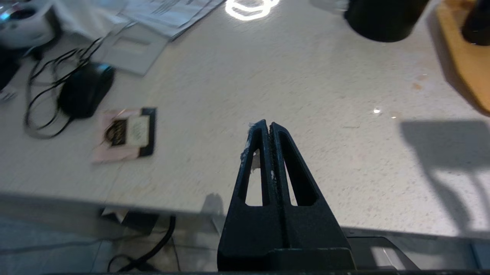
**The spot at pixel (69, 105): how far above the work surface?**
1.8 cm.

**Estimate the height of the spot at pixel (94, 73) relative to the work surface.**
2.5 cm.

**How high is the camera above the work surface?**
33.1 cm.

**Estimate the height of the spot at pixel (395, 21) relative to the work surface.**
4.1 cm.

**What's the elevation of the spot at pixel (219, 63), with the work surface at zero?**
0.0 cm.

